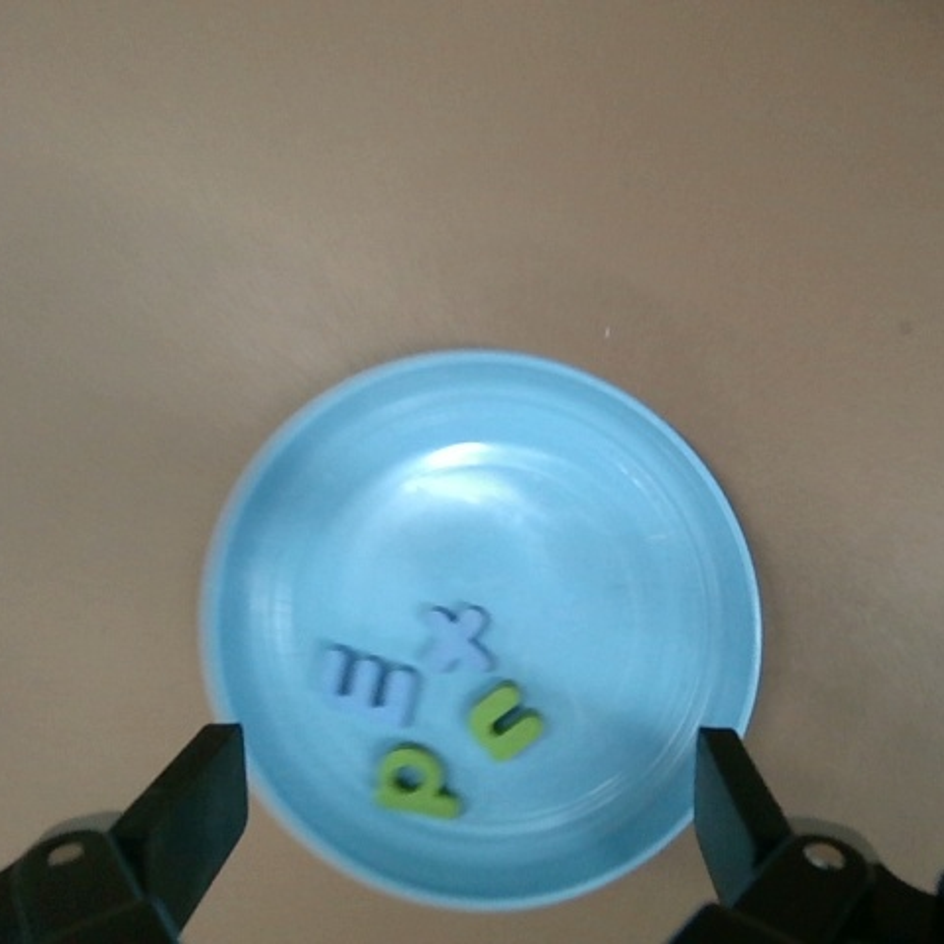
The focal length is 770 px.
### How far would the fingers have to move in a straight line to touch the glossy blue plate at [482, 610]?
12.6 centimetres

